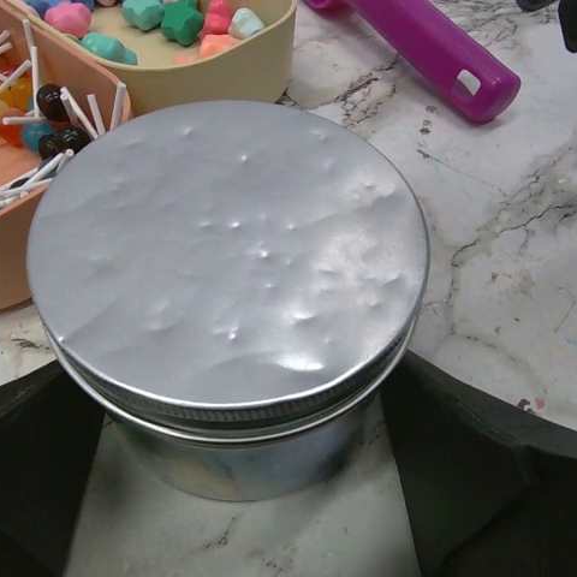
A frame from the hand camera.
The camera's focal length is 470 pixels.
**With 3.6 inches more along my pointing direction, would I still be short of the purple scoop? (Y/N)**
Y.

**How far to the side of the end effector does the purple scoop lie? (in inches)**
Probably 3.5 inches right.

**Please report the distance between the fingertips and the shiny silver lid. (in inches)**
About 2.5 inches straight-line.

